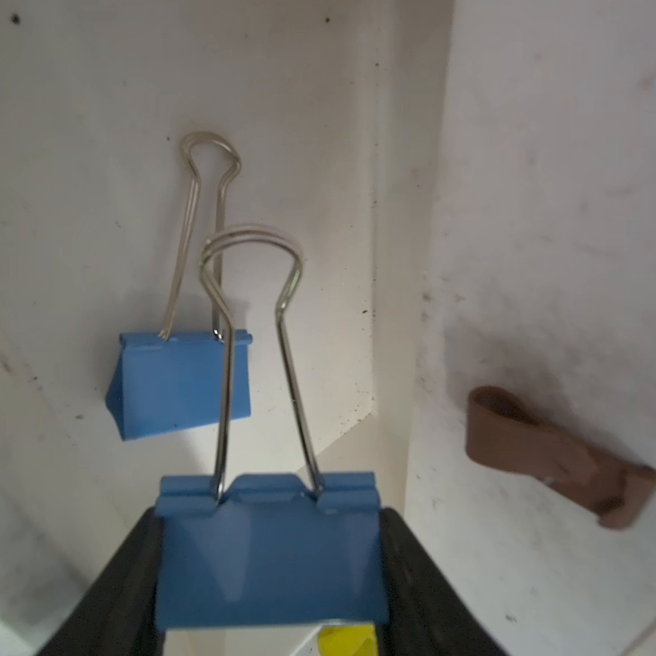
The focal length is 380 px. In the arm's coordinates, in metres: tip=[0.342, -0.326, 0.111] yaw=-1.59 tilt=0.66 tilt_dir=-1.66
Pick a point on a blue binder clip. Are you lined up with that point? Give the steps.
Blue binder clip: pixel (268, 558)
Where the gripper would land, going straight down: (278, 528)
Gap right in the picture ≈ -0.008 m
Gap up in the picture ≈ 0.007 m (measured parallel to the ground, though from here the point appears below the landing spot)
Picture right, in the arm's axes = (cos(yaw), sin(yaw)) = (cos(-1.59), sin(-1.59)) = (-0.019, -1.000)
Picture up, in the arm's axes = (-sin(yaw), cos(yaw)) = (1.000, -0.019)
Move = gap right · picture right + gap up · picture up = -0.008 · (-0.019, -1.000) + 0.007 · (1.000, -0.019) = (0.007, 0.008) m
Target = tip + move = (0.342, -0.326) + (0.007, 0.008) = (0.349, -0.318) m
Length of the move = √(0.007² + 0.008²) = 0.011 m
Lined up (within 0.02 m)? 0.011 < 0.02, so yes
